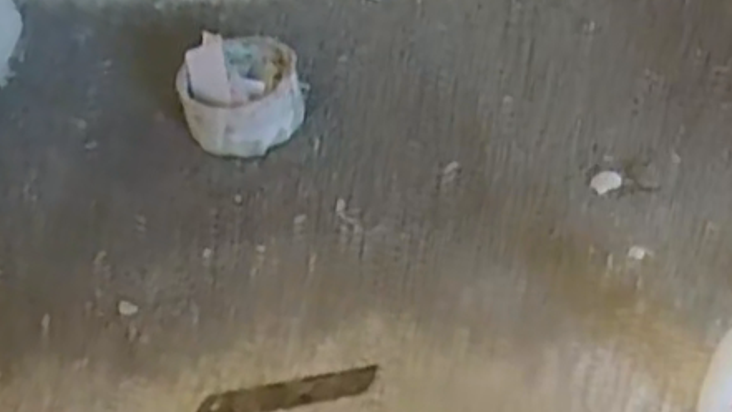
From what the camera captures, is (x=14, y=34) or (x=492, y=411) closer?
(x=492, y=411)

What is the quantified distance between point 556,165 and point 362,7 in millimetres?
250

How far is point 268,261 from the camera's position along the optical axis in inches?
23.56

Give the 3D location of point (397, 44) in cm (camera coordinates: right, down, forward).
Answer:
(2.5, -12.9, 74.4)

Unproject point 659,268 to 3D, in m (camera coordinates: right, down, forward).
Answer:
(0.175, 0.037, 0.547)

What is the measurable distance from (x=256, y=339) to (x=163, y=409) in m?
0.063

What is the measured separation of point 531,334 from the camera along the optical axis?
52.7 centimetres

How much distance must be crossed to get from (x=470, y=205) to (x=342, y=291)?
0.105 metres

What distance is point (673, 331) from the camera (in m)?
0.512

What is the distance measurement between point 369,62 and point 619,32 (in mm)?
198

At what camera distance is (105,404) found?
1.771 feet

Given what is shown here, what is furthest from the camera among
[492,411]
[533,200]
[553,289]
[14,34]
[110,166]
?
[14,34]

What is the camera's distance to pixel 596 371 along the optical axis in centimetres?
50.2

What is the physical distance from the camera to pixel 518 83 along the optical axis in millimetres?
689

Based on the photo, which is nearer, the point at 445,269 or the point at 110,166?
the point at 445,269

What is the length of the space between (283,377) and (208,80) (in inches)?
9.27

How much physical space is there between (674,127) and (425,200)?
18.1 cm

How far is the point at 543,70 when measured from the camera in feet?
2.292

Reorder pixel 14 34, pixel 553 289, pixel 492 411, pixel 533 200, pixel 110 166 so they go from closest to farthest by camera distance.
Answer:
pixel 492 411
pixel 553 289
pixel 533 200
pixel 110 166
pixel 14 34

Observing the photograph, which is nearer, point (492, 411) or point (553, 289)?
point (492, 411)

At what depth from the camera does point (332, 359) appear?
0.538 metres

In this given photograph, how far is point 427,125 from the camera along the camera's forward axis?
2.191ft

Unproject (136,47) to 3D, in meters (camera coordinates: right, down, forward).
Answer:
(-0.188, -0.131, 0.786)
